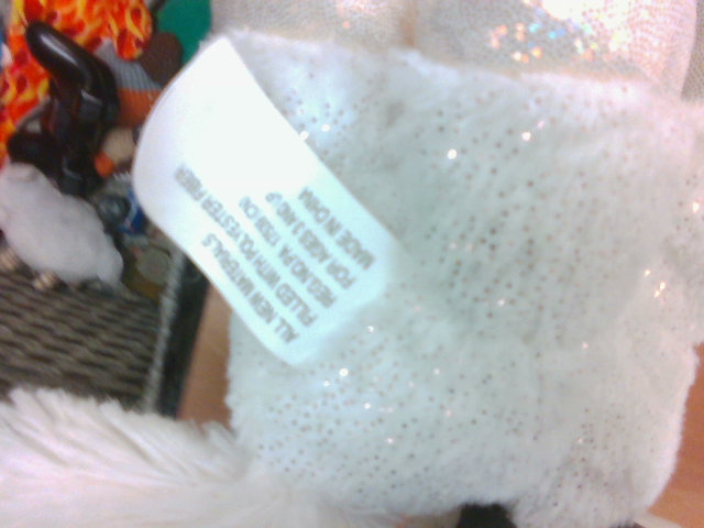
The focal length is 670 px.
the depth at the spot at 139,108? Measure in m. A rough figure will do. 0.56 m
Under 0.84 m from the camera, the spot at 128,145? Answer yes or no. yes
